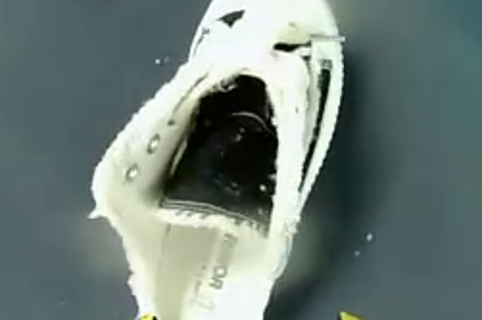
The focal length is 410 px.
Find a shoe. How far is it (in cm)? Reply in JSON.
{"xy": [202, 186], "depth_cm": 19.8}
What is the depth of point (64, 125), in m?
0.278
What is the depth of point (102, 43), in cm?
27.9
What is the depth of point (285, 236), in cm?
17.7
